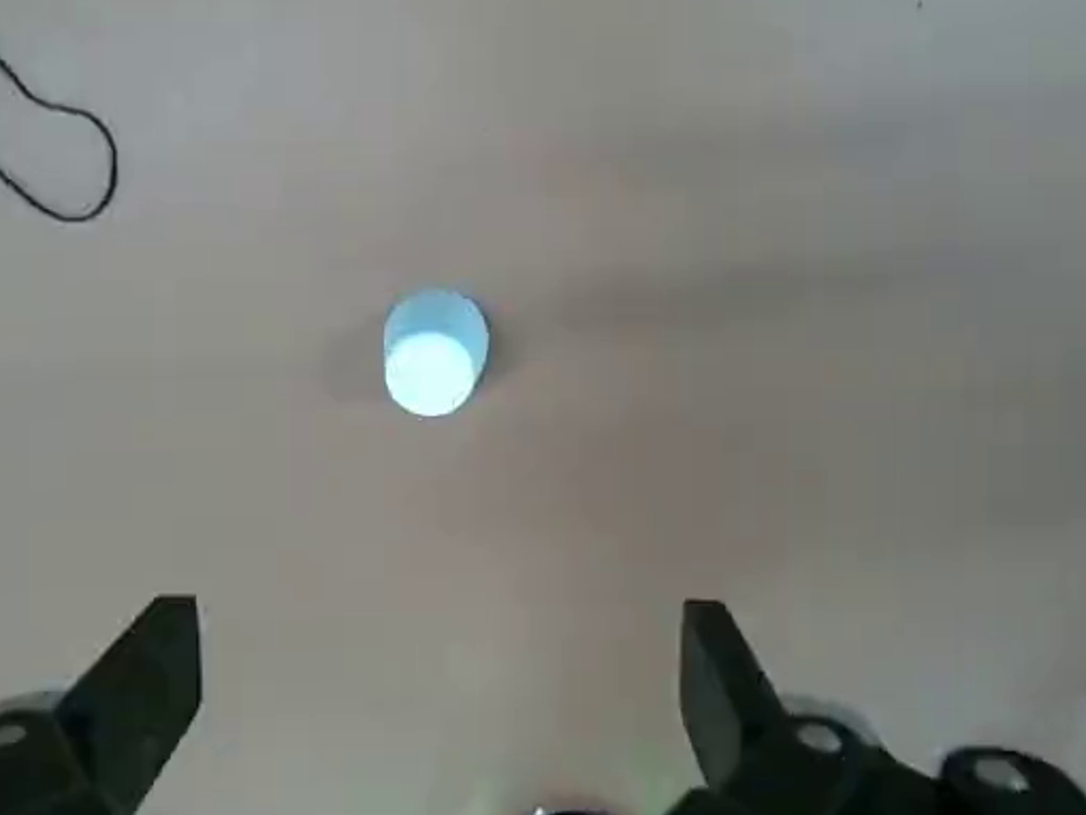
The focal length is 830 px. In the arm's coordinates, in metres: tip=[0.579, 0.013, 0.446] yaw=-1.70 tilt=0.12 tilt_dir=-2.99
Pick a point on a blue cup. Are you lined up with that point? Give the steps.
Blue cup: at (434, 353)
Going straight down, the gripper lands at: (467, 263)
Gap right in the image ≈ -0.021 m
Gap up in the image ≈ -0.044 m
Image right, in the arm's axes = (cos(yaw), sin(yaw)) = (cos(-1.70), sin(-1.70)) = (-0.129, -0.992)
Image up, in the arm's axes = (-sin(yaw), cos(yaw)) = (0.992, -0.129)
Move = gap right × image right + gap up × image up = -0.021 × (-0.129, -0.992) + (-0.044) × (0.992, -0.129) = (-0.041, 0.027) m
Target = tip + move = (0.579, 0.013) + (-0.041, 0.027) = (0.538, 0.040) m
Length of the move = √((-0.041)² + 0.027²) = 0.049 m
Lined up (within 0.02 m)? 0.049 ≥ 0.02, so no
